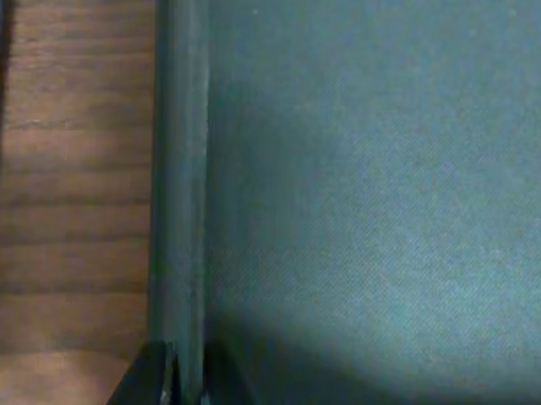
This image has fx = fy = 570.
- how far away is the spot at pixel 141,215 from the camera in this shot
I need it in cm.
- 15.5 centimeters
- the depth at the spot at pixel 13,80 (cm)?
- 15.4 centimeters
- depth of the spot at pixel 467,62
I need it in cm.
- 18.4 centimeters
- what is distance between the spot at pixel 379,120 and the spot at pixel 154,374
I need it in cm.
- 11.6 centimeters
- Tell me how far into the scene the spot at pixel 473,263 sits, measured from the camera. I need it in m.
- 0.174 meters
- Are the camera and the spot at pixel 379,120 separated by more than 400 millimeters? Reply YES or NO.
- NO
